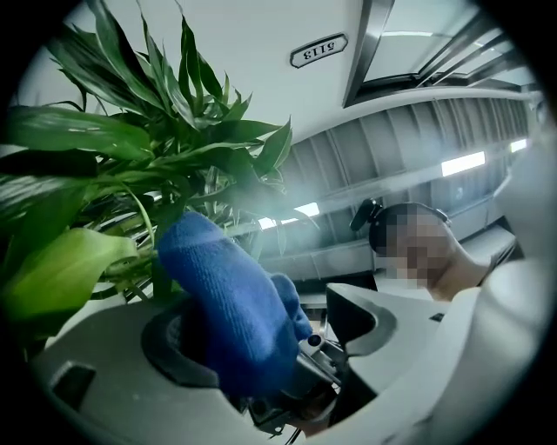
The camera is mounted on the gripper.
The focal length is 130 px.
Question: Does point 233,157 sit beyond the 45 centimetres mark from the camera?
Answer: no

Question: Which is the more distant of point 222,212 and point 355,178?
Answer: point 355,178

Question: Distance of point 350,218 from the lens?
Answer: ~204.0 centimetres

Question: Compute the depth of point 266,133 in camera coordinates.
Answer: ~22.5 centimetres

